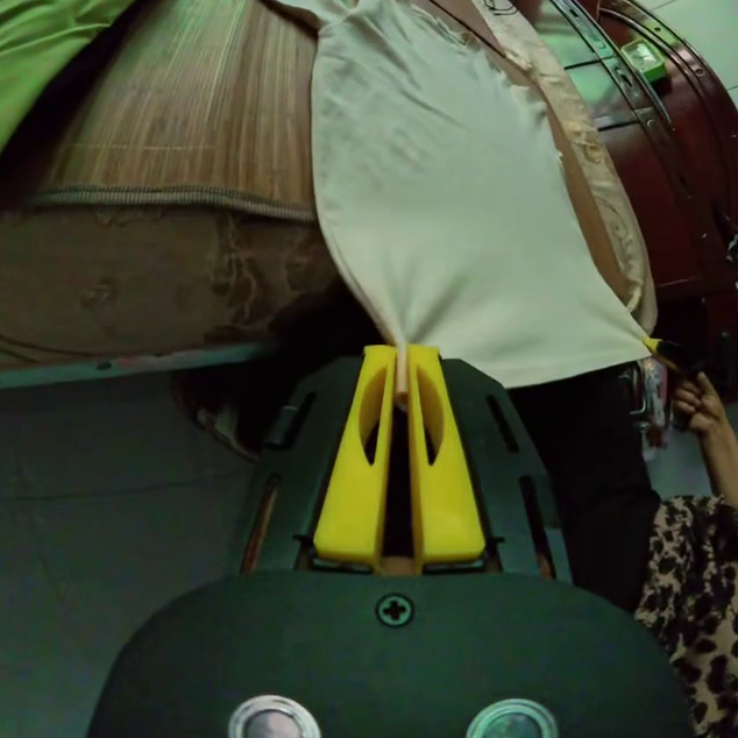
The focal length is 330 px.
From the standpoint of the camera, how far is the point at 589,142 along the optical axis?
1.658m

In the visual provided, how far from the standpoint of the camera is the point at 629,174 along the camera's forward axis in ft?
5.510

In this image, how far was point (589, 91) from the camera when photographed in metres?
1.627

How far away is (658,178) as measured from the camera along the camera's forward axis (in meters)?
1.557

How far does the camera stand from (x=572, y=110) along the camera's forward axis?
5.416ft

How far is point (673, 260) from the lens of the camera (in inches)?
65.19

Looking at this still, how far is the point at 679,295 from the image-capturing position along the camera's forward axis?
1.689 meters

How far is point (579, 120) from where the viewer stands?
1652 mm
